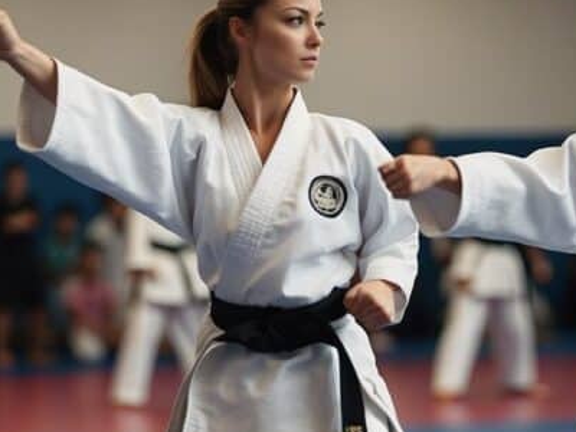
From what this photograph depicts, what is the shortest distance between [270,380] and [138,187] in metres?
0.42

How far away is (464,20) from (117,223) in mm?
3939

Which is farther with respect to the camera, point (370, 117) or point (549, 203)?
point (370, 117)

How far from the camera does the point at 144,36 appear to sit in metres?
16.0

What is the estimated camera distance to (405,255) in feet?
11.4

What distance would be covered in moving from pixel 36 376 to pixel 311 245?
9.86m

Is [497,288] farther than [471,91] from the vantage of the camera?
No

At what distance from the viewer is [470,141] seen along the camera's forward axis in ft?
55.6

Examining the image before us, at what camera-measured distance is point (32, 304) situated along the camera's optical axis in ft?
48.4

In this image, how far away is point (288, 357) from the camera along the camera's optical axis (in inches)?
135

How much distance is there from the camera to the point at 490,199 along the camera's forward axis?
325cm

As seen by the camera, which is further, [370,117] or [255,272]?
[370,117]

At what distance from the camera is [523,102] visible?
56.1 ft

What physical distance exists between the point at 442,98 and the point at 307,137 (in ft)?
44.4

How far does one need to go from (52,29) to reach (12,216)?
6.56 ft

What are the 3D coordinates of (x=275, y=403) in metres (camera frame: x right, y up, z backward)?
(-0.02, -0.34, -3.40)

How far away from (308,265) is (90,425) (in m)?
6.61

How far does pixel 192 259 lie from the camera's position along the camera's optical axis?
1059 cm

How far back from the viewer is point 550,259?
16.9 meters

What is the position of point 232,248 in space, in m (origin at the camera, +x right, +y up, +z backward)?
(-0.10, -0.06, -3.43)

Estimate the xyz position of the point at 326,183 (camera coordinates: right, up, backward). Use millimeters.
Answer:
(70, 59, -3458)

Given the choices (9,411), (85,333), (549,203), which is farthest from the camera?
(85,333)

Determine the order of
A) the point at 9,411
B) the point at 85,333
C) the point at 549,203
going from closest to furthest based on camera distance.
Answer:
the point at 549,203, the point at 9,411, the point at 85,333
